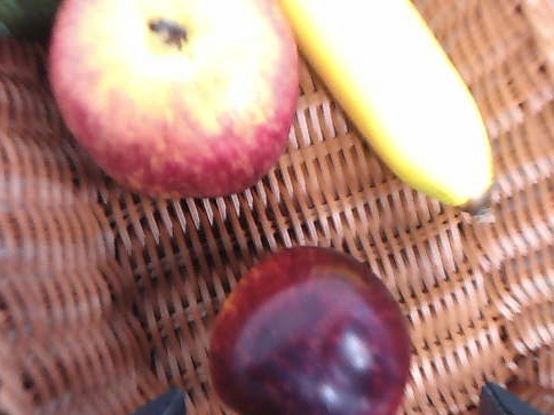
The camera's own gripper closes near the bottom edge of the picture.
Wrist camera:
Operator: Is the gripper more to the left than the red-yellow apple at (177, 90) is?
Robot: No
Operator: Which is closest to the pincers, the dark maroon plum or the wicker basket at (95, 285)?
Robot: The dark maroon plum
Operator: Need to align with the banana: what's my horizontal and vertical correction?
Robot: 1.5 cm right; 7.5 cm up
Operator: Give me the range from the camera to the banana.
Robot: 16.8 cm
Operator: What vertical offset, in the gripper frame, lies between the red-yellow apple at (177, 90) and the gripper's approach axis?
Robot: 6.8 cm up
